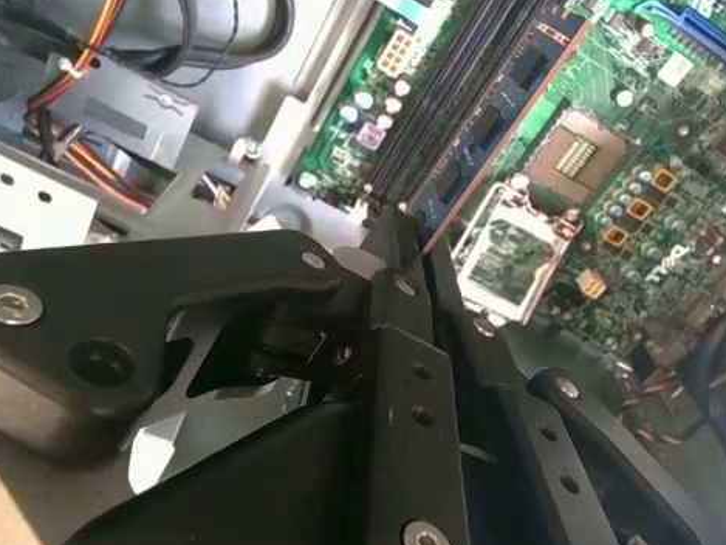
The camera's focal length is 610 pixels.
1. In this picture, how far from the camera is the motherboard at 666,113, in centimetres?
29.3 cm
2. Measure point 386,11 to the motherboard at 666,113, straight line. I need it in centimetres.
14.5 cm
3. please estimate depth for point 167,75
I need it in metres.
0.280 m
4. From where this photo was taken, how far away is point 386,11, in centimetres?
27.5 cm
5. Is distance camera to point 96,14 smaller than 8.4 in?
No
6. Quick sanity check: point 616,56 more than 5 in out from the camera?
Yes
